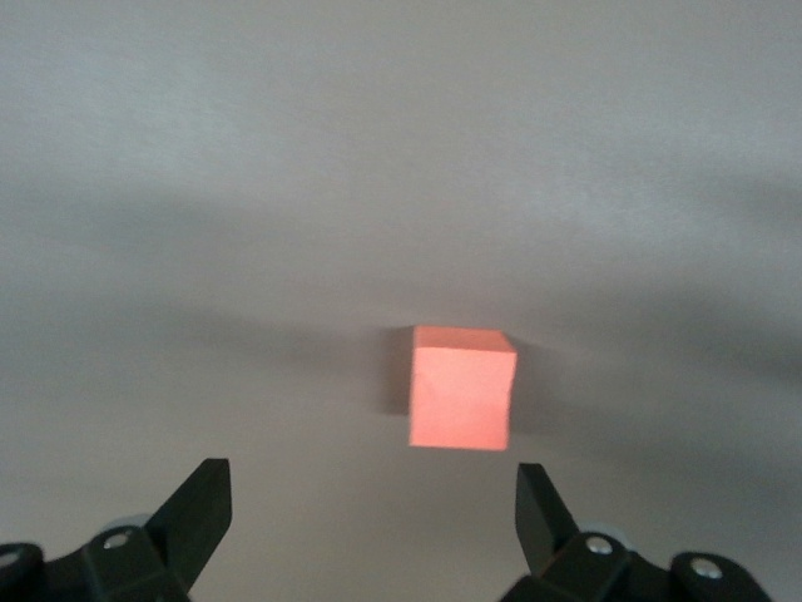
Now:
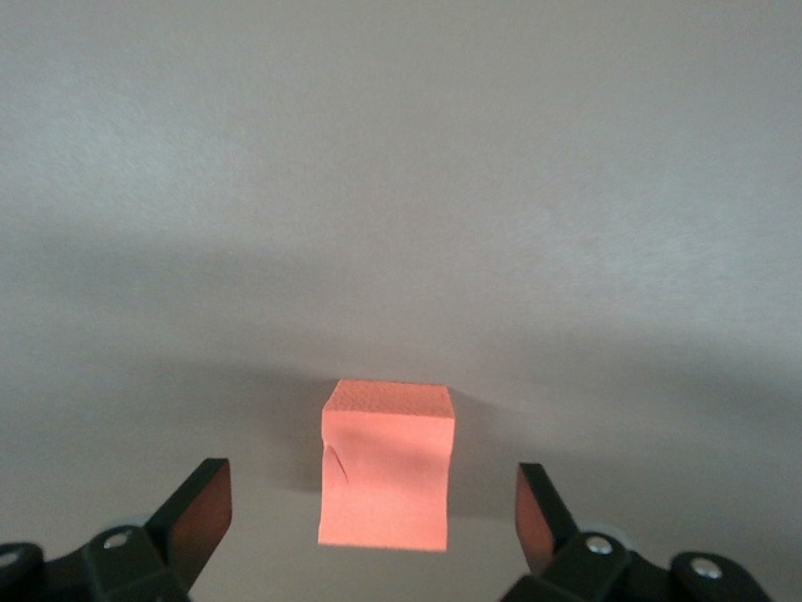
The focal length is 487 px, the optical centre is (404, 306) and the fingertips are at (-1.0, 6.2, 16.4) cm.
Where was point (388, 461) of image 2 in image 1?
[464, 386]
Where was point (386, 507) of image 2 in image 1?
[462, 420]
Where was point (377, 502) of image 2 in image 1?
[455, 415]
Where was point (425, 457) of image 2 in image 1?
[491, 382]
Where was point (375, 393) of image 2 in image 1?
[448, 335]
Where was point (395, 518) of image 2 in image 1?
[469, 428]
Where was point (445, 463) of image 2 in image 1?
[507, 387]
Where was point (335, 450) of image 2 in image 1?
[423, 377]
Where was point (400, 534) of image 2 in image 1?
[472, 439]
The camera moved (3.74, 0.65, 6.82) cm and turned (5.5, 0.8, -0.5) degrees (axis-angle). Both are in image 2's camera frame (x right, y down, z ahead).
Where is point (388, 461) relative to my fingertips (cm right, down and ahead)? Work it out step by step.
In image 1: (464, 386)
Lens distortion: small
Corrected for the turn = (464, 386) rotated by (-5.5, -0.8, 0.5) degrees = (457, 435)
Shift in x = 457 − 388 = 69 px
Pixels from centre = 457 − 404 = 53 px
Depth = (focal length × move right − pixels from centre × move ahead) / shift = (487 × 3.74 − 53 × 6.82) / 69 = (1821.38 − 361.46) / 69 = 1459.92 / 69 = 21.2 cm
Right of the camera = (x − centre x) × depth / focal length = (388 − 404) × 21.2 / 487 = -0.7 cm
Down from the camera = (y − centre y) × depth / focal length = (461 − 306) × 21.2 / 487 = 6.7 cm
From the fingertips = (right, down, depth) − fingertips = (-0.7, 6.7, 21.2) − (-1.0, 6.2, 16.4) = (0.3, 0.5, 4.8) cm
Is that point where the fingertips would close? no
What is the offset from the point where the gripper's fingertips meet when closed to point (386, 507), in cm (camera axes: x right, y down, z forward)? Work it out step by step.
In image 1: (462, 420)
Lens distortion: small
Corrected for the turn = (462, 420) rotated by (-5.5, -0.8, 0.5) degrees = (455, 471)
Shift in x = 455 − 386 = 69 px
Pixels from centre = 455 − 404 = 51 px
Depth = (focal length × move right − pixels from centre × move ahead) / shift = (487 × 3.74 − 51 × 6.82) / 69 = (1821.38 − 347.82) / 69 = 1473.56 / 69 = 21.4 cm
Right of the camera = (x − centre x) × depth / focal length = (386 − 404) × 21.4 / 487 = -0.8 cm
Down from the camera = (y − centre y) × depth / focal length = (507 − 306) × 21.4 / 487 = 8.8 cm
From the fingertips = (right, down, depth) − fingertips = (-0.8, 8.8, 21.4) − (-1.0, 6.2, 16.4) = (0.2, 2.6, 5.0) cm
Is that point where the fingertips would close? no
